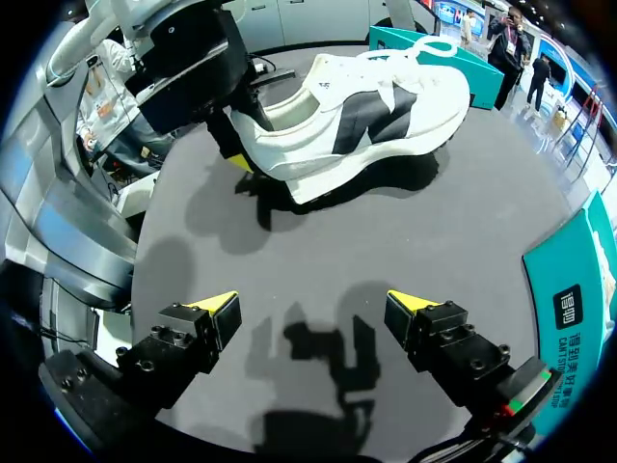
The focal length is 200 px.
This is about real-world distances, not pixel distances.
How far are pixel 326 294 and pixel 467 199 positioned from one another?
0.248 m

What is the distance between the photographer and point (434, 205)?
0.792 feet

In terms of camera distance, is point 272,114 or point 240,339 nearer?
point 240,339

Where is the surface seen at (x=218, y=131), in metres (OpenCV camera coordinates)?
(-0.099, -0.098, 0.188)

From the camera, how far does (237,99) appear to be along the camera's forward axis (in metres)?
0.153

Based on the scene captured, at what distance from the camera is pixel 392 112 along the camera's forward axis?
6.81 inches

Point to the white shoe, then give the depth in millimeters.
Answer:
[356, 117], 176 millimeters

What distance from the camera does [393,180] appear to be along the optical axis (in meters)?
0.268

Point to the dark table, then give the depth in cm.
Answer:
[319,261], 22.5 cm

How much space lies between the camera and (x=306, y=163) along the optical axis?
20.0 centimetres

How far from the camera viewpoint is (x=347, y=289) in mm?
207

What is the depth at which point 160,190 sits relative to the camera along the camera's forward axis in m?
0.322

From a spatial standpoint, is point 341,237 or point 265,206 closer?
point 341,237

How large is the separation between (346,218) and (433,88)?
195 millimetres

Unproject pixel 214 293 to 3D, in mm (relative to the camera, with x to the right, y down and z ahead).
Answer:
(-116, 86, 218)

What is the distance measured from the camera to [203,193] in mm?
299

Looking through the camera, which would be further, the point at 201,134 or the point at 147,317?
the point at 201,134

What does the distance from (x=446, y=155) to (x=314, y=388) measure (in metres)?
0.388

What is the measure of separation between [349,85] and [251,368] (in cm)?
31.3
